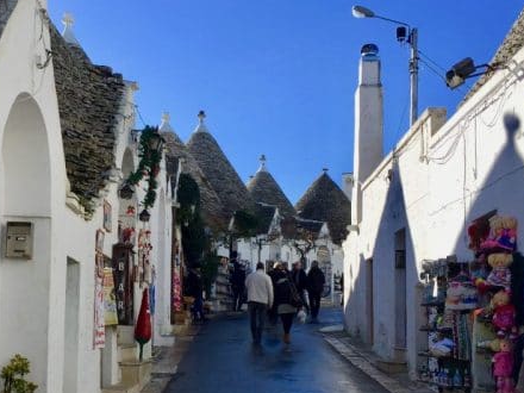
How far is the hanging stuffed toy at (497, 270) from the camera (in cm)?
796.5
